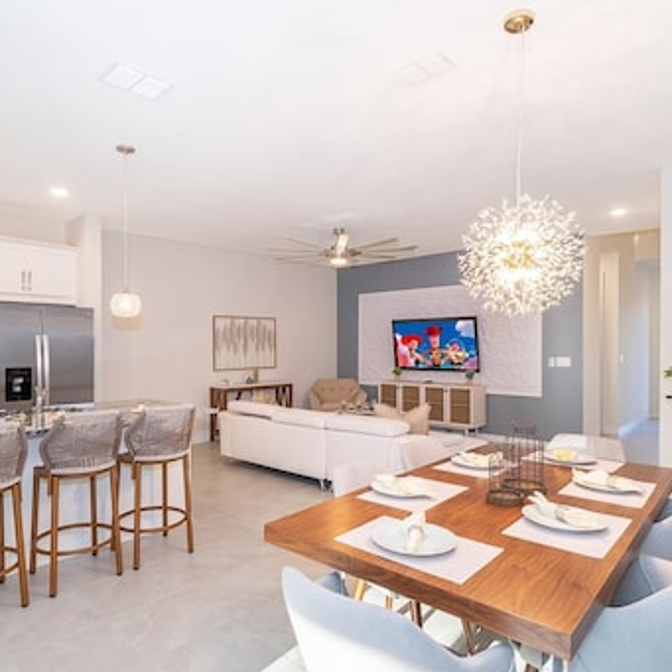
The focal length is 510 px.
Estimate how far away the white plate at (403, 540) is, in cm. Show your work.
Endpoints: (370, 535), (457, 545)
Physical size ≈ 28.1 cm
Apparent size = √((457 − 370)² + (545 − 535)²) = 88 px
Distance = focal length × physical size / apparent size = 510 × 28.1 / 88 = 162.9 cm
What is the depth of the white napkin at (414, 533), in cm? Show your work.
Endpoints: (415, 512), (415, 553)
Physical size ≈ 13.0 cm
Apparent size = 553 − 512 = 41 px
Distance = focal length × physical size / apparent size = 510 × 13.0 / 41 = 161.7 cm
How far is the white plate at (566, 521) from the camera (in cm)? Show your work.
Endpoints: (522, 515), (608, 524)
Physical size ≈ 30.7 cm
Apparent size = √((608 − 522)² + (524 − 515)²) = 86 px
Distance = focal length × physical size / apparent size = 510 × 30.7 / 86 = 182.1 cm
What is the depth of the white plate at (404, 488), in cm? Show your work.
Endpoints: (370, 483), (430, 490)
Physical size ≈ 25.9 cm
Apparent size = √((430 − 370)² + (490 − 483)²) = 60 px
Distance = focal length × physical size / apparent size = 510 × 25.9 / 60 = 220.2 cm
